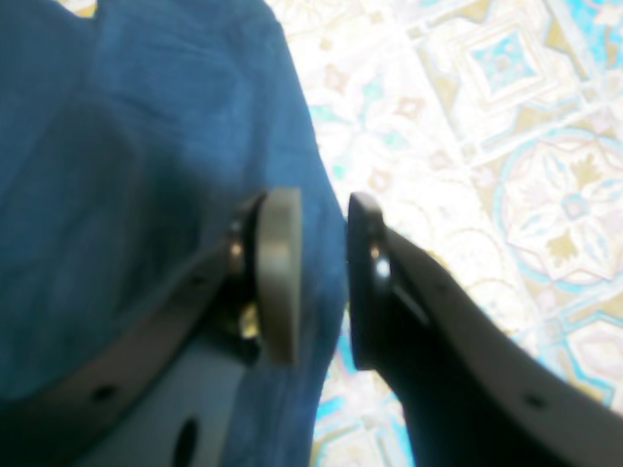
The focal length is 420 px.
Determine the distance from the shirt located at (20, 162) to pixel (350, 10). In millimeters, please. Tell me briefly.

Roughly 192 mm in a straight line.

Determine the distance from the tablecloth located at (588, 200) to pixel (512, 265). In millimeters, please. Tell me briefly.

Roughly 56 mm in a straight line.

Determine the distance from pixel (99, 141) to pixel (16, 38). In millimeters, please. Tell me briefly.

Roughly 95 mm in a straight line.

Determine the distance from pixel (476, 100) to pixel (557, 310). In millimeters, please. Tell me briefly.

Roughly 121 mm in a straight line.

